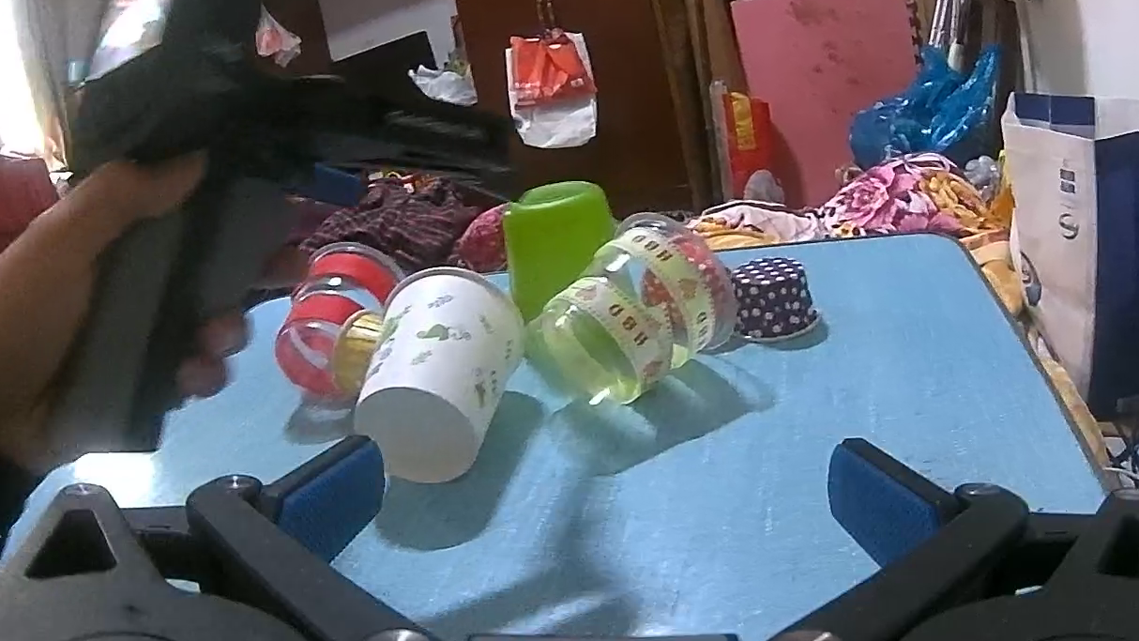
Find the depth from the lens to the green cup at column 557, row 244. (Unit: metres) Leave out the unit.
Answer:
0.358
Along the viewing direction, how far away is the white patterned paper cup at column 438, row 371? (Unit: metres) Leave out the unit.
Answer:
0.263
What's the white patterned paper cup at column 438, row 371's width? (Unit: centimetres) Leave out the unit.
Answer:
5.6
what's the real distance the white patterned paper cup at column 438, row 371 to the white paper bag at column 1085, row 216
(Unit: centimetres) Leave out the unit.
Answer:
65.4
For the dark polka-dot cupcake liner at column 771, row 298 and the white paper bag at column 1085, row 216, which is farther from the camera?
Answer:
white paper bag
